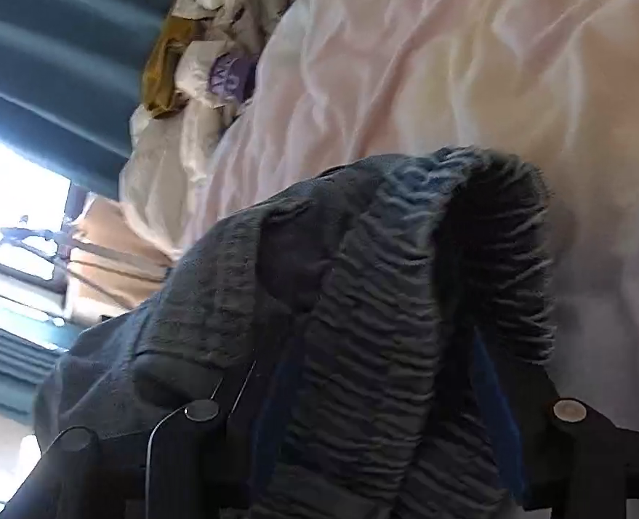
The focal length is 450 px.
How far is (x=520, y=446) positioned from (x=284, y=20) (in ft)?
1.307

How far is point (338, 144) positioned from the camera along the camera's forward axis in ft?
0.766

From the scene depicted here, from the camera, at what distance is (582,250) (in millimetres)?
107

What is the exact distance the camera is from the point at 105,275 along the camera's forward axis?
135.0cm

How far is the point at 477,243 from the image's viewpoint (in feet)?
0.327

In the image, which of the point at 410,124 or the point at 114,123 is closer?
the point at 410,124

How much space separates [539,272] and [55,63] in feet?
4.722

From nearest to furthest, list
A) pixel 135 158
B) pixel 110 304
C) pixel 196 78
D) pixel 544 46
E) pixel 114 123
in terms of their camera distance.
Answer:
1. pixel 544 46
2. pixel 196 78
3. pixel 135 158
4. pixel 114 123
5. pixel 110 304

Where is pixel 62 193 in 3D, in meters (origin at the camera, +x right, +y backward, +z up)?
(-0.978, -1.475, 0.217)

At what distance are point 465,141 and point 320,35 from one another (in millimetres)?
174

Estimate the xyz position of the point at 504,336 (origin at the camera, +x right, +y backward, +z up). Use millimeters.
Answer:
(43, -99, -19)

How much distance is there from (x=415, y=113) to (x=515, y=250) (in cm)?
10.9

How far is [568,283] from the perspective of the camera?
0.109 metres

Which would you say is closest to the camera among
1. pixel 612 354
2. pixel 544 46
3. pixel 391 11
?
pixel 612 354

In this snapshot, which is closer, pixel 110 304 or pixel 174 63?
pixel 174 63

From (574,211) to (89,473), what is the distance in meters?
0.132

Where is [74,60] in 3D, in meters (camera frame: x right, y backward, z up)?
(-0.762, -1.103, 0.563)

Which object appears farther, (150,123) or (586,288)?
(150,123)

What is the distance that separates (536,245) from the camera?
0.304ft

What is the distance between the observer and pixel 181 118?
1026 millimetres

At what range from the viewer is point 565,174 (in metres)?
0.114

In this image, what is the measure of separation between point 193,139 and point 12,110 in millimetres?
786

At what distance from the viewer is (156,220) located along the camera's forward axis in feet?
3.218
